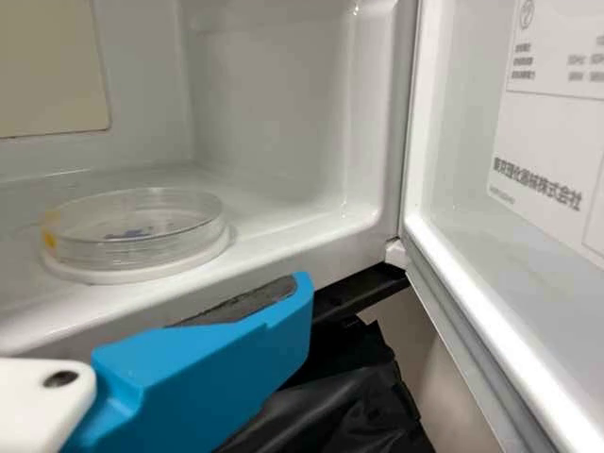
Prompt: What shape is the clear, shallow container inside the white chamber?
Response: It is round, like a low, flat cylinder.

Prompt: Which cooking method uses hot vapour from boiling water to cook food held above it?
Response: Steaming

Prompt: Looking at this photo, what's the depth of the open chamber at <275, 113>?
Response: 0.339 meters

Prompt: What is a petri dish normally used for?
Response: Growing cell or microbe cultures

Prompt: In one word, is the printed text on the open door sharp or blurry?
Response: Blurry

Prompt: Need depth of the spot at pixel <357, 123> from the camera.
Response: 0.280 meters

Prompt: How far does the spot at pixel <238, 159> lie from the point of view of this shot?
Response: 0.392 meters

Prompt: Compared to the spot at pixel <594, 131>, how much farther from the lens is the spot at pixel <436, 155>?
Response: 0.125 meters

